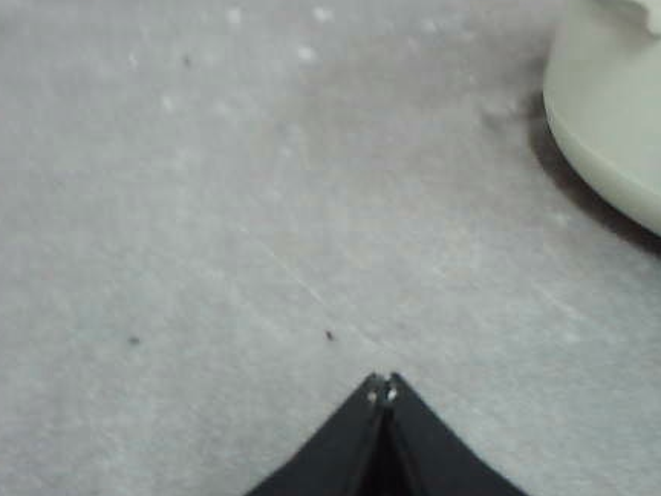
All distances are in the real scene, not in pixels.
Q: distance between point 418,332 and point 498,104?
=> 20.1 centimetres
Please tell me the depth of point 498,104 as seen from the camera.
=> 41.5 centimetres
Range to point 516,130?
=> 39.1 centimetres
